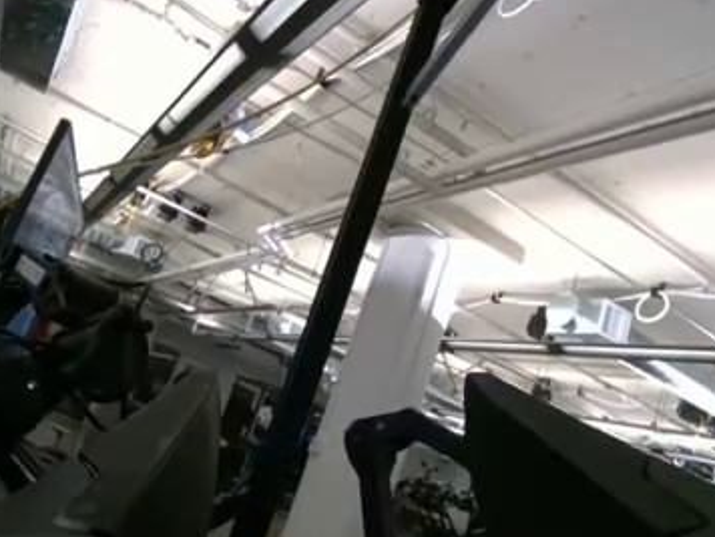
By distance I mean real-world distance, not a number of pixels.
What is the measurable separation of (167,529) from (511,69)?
218.7cm

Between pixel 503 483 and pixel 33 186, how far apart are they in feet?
2.54

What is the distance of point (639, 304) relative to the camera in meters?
2.92

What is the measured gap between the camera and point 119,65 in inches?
99.21

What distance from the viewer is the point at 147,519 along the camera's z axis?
62mm

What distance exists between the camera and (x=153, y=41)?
7.729 feet

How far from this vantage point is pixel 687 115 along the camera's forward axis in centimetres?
184.4

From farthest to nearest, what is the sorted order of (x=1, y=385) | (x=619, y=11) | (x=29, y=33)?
(x=29, y=33)
(x=619, y=11)
(x=1, y=385)

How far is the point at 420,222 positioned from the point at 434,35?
83.22 inches

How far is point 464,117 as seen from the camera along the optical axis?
2.31 m

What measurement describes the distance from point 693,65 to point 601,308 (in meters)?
1.25

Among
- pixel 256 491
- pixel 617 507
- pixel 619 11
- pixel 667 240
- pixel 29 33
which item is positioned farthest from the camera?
pixel 667 240

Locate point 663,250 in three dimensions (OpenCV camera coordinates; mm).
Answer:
(1170, -68, 2653)

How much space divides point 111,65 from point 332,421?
66.29 inches

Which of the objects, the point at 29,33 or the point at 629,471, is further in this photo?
the point at 29,33

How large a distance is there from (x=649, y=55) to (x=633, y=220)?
2.537 ft

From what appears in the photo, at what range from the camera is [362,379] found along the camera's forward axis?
261.1 centimetres

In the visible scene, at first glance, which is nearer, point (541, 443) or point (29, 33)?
point (541, 443)

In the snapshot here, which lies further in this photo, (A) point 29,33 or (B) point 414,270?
(B) point 414,270

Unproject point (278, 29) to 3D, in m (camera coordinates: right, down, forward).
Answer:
(-0.170, -0.503, 1.370)

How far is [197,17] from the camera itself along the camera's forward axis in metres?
2.20

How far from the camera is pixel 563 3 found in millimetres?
1864

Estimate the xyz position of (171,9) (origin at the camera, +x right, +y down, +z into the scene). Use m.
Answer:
(-0.644, -0.895, 2.203)
